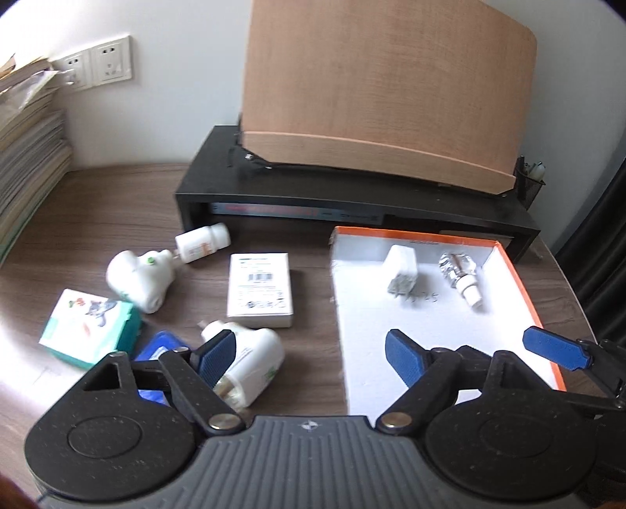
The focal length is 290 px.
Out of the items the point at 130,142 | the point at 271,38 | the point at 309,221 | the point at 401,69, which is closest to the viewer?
the point at 271,38

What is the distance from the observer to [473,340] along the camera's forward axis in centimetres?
28.8

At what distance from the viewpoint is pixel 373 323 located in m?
0.292

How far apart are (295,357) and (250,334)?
0.060 metres

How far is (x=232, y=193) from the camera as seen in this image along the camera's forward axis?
0.948 feet

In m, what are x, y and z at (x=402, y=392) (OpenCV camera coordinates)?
(0.085, 0.117, 0.244)

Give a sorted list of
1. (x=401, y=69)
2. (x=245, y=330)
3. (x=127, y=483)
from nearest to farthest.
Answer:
(x=127, y=483), (x=245, y=330), (x=401, y=69)

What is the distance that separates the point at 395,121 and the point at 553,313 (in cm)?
36.8

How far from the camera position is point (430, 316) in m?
0.304

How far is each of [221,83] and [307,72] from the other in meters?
0.186

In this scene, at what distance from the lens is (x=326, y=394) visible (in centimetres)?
24.0

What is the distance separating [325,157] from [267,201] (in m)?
0.089

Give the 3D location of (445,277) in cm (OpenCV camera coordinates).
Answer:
(16.9, 1.3, 34.0)

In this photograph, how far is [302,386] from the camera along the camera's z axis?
24.3cm

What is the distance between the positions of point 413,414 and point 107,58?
1.901 feet

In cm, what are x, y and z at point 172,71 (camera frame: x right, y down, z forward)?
(-22.2, -31.3, 34.9)

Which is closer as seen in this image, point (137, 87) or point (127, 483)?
point (127, 483)

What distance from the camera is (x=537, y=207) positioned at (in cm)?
56.8

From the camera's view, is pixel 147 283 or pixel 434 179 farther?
pixel 434 179

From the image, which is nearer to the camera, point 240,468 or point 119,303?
point 240,468

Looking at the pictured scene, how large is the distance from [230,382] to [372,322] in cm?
15.9

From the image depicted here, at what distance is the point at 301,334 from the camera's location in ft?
0.911

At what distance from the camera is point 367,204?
305mm
